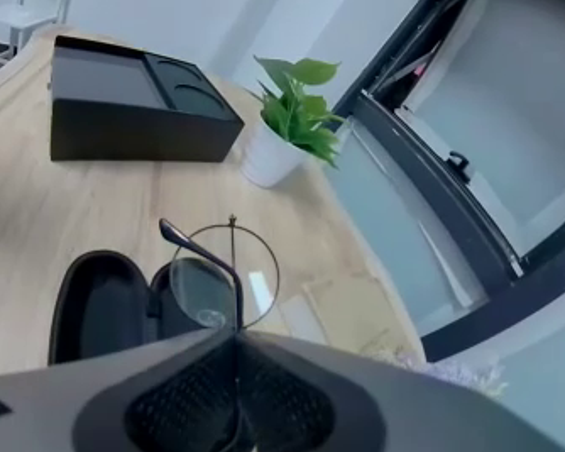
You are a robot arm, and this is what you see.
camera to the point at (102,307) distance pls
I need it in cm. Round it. It's 17 cm away.
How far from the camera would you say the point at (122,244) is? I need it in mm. 219 mm from the camera.
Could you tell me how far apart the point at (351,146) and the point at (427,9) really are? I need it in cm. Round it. ~63 cm
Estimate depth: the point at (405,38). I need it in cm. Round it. I'd say 80 cm.
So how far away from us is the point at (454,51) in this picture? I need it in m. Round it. That's 0.79 m.
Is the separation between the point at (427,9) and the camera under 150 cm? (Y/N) Y
